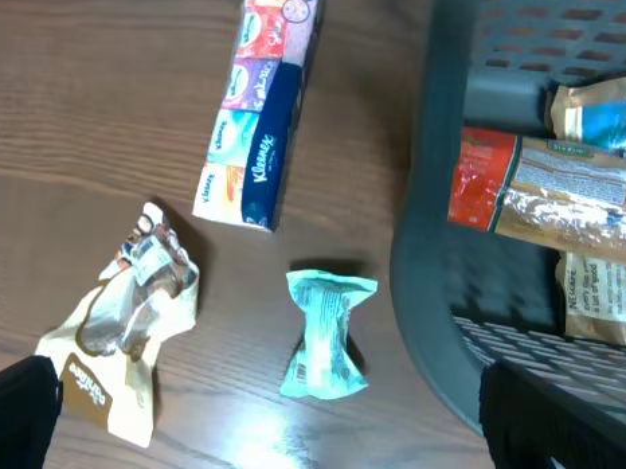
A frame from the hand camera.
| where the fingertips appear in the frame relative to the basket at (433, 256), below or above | below |
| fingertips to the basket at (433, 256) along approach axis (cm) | 7.1 |
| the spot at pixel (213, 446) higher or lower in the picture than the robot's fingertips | lower |
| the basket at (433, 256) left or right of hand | right |
